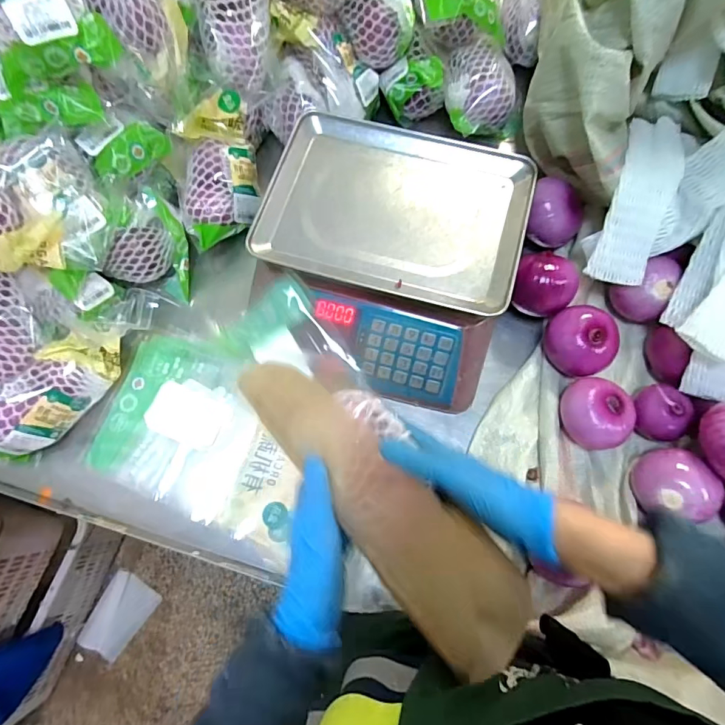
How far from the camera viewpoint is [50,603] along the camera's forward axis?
1.116 m

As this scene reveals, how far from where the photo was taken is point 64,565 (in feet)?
3.701

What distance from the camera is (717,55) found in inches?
21.91

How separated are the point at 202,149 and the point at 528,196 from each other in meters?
0.461

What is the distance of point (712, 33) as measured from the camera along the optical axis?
0.541m

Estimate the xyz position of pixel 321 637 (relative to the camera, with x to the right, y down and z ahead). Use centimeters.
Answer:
(-3.0, 20.1, 32.6)

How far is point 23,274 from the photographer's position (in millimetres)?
582

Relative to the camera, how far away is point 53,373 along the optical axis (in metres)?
0.578

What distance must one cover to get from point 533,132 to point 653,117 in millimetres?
155

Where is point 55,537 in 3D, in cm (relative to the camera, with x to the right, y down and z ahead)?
(-76.7, 43.8, 111.4)

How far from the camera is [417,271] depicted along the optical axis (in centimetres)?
55.6

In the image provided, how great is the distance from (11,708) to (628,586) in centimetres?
142.4

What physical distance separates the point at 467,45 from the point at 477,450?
0.630m

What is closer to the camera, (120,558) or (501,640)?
(501,640)

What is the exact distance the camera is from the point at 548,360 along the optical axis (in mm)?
598

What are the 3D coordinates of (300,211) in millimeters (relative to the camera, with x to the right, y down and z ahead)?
(-82, -201, 592)

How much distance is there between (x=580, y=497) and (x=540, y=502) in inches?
10.60

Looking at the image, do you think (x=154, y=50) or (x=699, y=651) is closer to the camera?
(x=699, y=651)

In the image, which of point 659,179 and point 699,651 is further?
point 659,179

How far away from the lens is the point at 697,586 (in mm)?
296

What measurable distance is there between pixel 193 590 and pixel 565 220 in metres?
1.413

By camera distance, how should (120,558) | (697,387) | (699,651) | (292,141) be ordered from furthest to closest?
(120,558)
(292,141)
(697,387)
(699,651)

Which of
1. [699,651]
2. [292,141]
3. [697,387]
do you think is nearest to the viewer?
[699,651]
